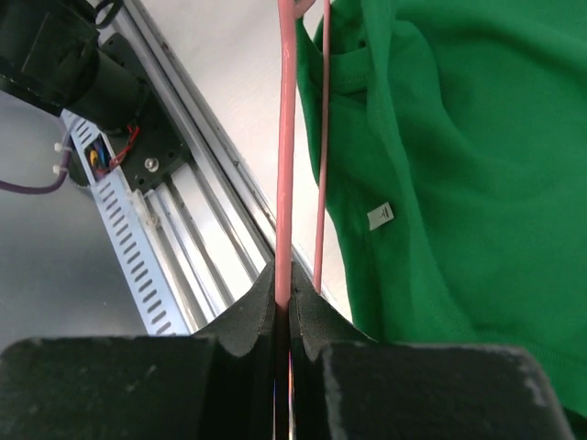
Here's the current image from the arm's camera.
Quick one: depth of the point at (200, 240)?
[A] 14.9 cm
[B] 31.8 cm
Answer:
B
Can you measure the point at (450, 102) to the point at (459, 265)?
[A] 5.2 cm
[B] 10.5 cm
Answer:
B
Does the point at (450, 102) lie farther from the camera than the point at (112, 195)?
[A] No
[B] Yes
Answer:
A
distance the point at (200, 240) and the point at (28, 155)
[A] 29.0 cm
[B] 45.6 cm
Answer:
A
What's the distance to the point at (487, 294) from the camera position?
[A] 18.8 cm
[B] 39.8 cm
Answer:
A
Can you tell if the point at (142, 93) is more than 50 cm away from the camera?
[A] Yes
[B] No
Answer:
B
